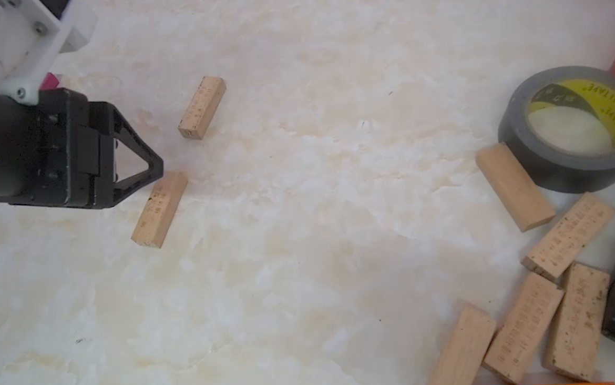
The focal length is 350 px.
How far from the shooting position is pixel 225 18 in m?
0.518

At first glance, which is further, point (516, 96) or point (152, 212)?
point (152, 212)

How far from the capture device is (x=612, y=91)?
1.021ft

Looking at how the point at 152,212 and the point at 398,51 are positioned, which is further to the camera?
the point at 398,51

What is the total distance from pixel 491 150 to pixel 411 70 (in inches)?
5.18

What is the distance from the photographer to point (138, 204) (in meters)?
0.376

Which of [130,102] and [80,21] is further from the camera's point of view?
[130,102]

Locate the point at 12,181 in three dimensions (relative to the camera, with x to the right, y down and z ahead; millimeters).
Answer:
(-181, -5, 220)

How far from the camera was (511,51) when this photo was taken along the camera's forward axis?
396 mm

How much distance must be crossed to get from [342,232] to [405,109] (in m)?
0.147

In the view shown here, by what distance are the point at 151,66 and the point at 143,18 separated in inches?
4.19

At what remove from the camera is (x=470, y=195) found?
1.036ft

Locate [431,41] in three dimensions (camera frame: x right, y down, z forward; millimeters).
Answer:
(142, -157, 424)

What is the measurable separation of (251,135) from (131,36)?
280mm

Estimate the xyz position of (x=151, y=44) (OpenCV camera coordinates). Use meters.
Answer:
(-0.216, -0.187, 0.517)

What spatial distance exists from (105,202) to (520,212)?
12.53 inches

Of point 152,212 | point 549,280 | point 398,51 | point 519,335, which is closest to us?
point 519,335

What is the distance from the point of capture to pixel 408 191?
1.079 ft

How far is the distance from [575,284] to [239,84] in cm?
38.3

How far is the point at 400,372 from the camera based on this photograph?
250mm

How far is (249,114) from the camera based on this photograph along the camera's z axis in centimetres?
41.4

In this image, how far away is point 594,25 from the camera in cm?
39.4

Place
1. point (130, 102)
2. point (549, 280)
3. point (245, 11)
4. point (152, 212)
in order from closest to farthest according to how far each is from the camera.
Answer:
point (549, 280) < point (152, 212) < point (130, 102) < point (245, 11)
